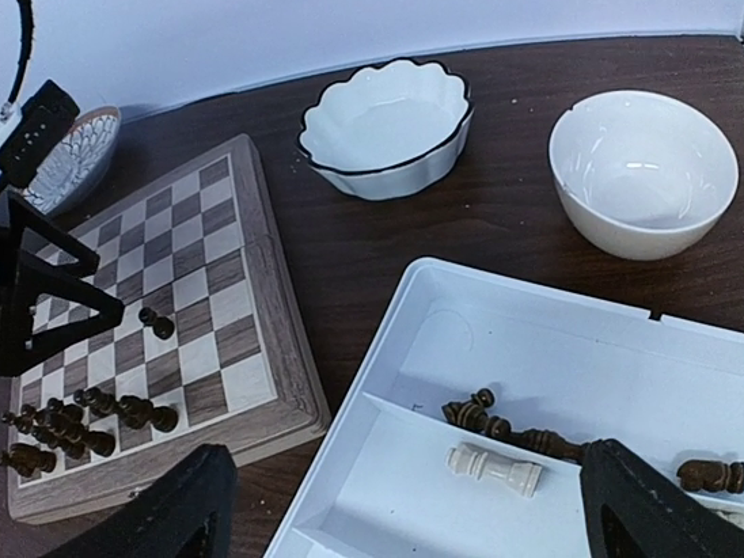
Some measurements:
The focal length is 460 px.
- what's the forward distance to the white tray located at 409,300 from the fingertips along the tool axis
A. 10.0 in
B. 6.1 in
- B
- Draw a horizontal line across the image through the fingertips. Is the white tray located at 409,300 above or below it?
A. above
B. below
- A
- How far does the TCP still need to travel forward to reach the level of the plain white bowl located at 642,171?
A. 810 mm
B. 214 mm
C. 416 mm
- B
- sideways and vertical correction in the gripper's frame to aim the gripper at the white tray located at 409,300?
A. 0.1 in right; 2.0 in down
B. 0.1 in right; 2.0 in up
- A
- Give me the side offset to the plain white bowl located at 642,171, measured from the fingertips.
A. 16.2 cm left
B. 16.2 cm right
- B
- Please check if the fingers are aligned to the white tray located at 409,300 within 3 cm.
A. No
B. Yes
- A
